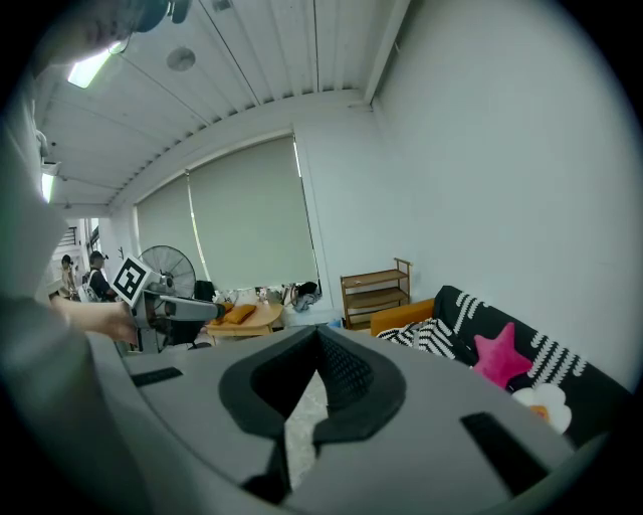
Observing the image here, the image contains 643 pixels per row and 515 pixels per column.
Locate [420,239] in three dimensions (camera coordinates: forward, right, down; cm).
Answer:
(131.9, 98.0, -12.6)

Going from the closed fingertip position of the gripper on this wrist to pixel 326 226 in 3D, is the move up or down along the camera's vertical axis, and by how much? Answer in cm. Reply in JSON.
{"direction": "up", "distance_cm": 34.0}

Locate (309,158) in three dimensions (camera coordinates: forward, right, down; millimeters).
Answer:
(1594, -105, -1086)

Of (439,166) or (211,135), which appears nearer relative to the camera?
(439,166)

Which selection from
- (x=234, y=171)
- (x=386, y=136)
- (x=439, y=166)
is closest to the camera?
(x=439, y=166)

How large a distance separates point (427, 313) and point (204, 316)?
135.6cm

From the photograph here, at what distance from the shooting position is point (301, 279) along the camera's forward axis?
5.970 feet

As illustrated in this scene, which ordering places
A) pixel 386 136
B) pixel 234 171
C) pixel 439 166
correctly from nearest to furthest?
pixel 439 166 < pixel 386 136 < pixel 234 171

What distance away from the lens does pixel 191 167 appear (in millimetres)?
1726

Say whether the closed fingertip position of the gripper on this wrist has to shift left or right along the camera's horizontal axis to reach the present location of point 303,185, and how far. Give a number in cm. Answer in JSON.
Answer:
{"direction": "left", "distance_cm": 16.3}

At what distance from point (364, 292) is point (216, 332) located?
169.0cm

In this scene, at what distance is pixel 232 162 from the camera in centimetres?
174.0

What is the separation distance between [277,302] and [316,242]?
87.2cm

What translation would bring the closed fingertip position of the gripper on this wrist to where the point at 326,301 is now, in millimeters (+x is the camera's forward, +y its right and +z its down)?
(1640, 88, 515)

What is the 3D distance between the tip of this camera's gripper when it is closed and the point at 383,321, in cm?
113.5

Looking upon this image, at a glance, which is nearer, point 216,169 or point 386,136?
point 386,136

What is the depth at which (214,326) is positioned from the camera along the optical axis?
134.1cm

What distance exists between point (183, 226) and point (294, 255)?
1886 mm

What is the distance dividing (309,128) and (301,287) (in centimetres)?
193.6

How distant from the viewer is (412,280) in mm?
1463

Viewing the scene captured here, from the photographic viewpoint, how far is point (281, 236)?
178.6 cm

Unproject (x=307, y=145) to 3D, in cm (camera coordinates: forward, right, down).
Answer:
(157.7, -13.0, -126.1)

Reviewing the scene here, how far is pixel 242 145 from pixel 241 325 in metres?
2.17

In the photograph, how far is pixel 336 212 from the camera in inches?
64.26

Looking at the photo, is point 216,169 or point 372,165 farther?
point 216,169

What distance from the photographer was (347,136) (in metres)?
1.53

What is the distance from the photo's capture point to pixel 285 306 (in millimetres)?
1774
